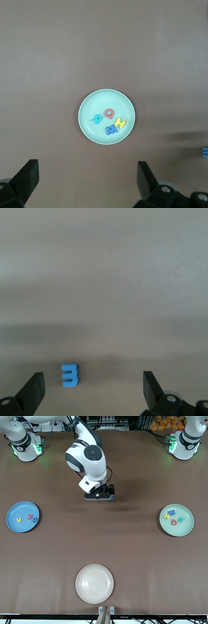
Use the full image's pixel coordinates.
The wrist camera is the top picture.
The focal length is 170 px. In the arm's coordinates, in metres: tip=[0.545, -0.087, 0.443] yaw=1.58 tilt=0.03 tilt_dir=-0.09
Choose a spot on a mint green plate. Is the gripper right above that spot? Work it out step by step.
Mint green plate: pixel (102, 100)
Spot straight below the gripper: (96, 108)
Offset right in the image: about 0.021 m
Offset up in the image: about 0.030 m
Image right, in the arm's axes = (cos(yaw), sin(yaw)) = (cos(1.58), sin(1.58)) = (-0.009, 1.000)
Image up, in the arm's axes = (-sin(yaw), cos(yaw)) = (-1.000, -0.009)
Move = offset right * image right + offset up * image up = 0.021 * (-0.009, 1.000) + 0.030 * (-1.000, -0.009) = (-0.030, 0.021) m
Goal = tip + move = (0.545, -0.087) + (-0.030, 0.021) = (0.515, -0.066) m
Length of the move = sqrt((-0.030)^2 + 0.021^2) = 0.037 m
Lined up (within 0.02 m)? 0.037 >= 0.02, so no
